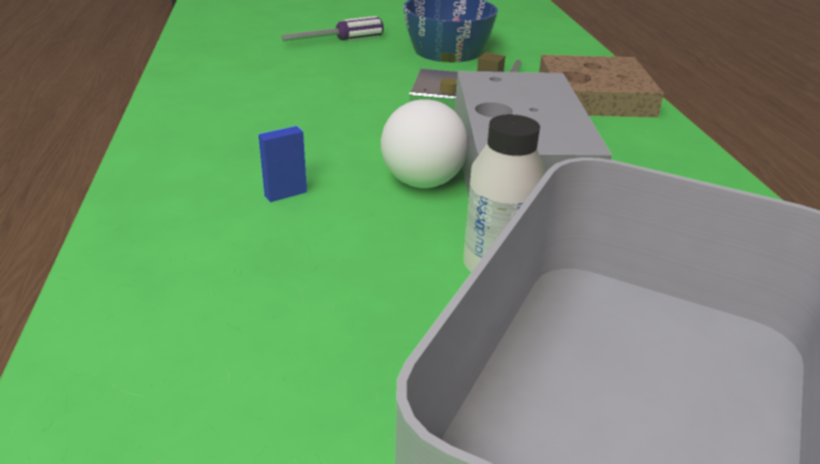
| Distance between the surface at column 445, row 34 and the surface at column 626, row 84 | 0.202 meters |
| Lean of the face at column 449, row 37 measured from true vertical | 14° |
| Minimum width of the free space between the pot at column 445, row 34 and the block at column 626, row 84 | 0.071 meters |
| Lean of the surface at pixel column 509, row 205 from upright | 1° |
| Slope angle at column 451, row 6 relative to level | 79° |
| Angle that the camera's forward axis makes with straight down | 56° |
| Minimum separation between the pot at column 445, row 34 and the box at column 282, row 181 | 0.299 meters |
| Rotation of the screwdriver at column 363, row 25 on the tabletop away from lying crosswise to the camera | 27° |
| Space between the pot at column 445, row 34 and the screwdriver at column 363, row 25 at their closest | 0.039 meters |
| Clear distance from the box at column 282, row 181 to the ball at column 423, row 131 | 0.058 meters |
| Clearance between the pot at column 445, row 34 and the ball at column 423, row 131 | 0.231 meters |
